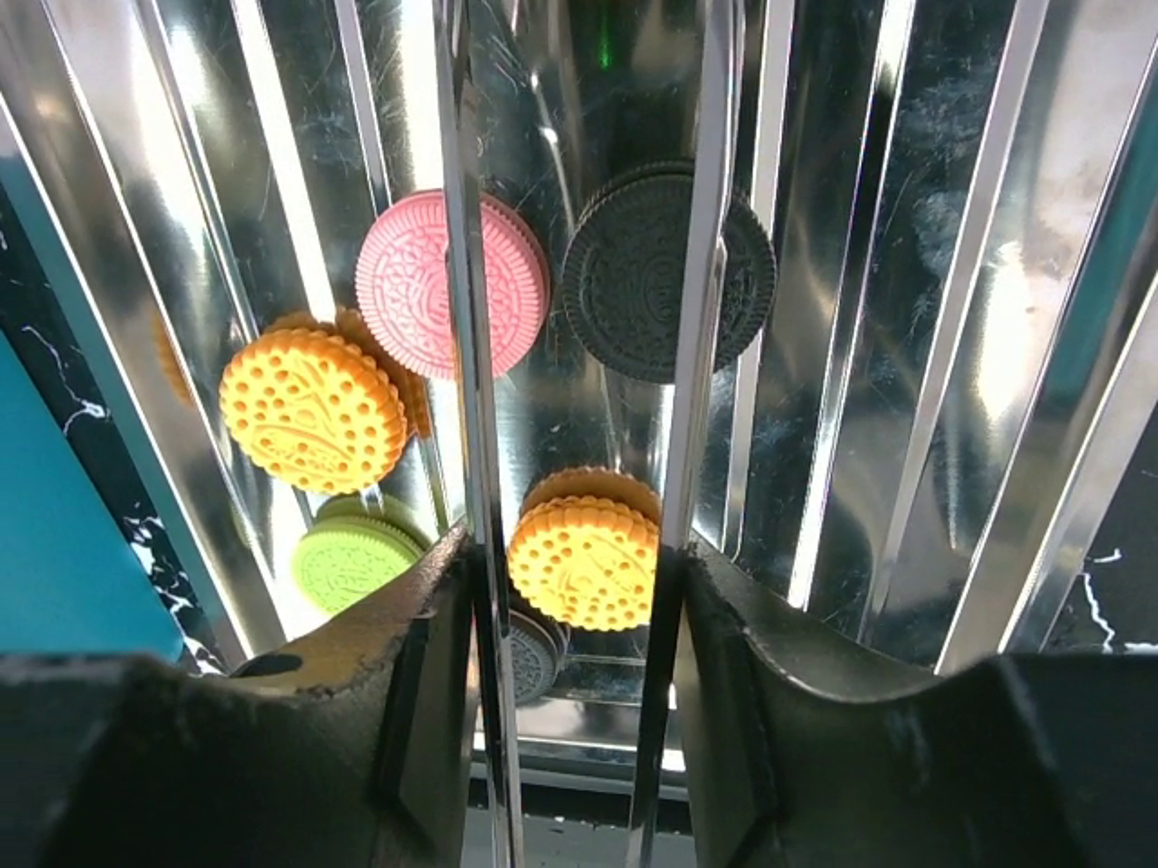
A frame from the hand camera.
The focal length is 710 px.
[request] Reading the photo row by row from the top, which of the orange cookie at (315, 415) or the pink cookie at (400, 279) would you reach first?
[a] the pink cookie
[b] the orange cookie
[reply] a
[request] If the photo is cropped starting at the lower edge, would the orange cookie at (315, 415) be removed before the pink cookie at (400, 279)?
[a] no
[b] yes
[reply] b
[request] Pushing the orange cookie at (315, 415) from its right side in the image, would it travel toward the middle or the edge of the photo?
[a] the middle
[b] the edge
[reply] b
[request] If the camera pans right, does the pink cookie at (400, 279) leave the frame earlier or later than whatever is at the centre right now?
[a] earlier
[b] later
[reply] a
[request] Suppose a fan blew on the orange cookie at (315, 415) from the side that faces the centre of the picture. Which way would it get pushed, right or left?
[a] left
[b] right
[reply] a
